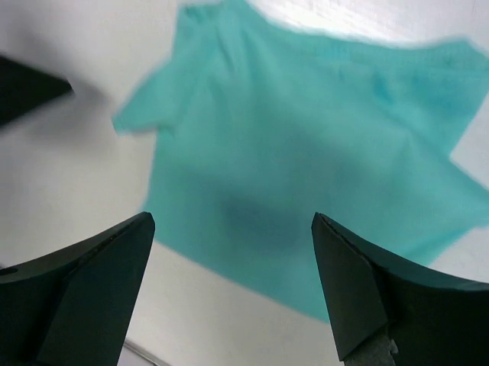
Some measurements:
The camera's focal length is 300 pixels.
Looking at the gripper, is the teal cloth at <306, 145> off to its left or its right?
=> Right
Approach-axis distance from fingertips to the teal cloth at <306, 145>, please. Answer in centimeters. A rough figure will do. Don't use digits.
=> Ten centimetres
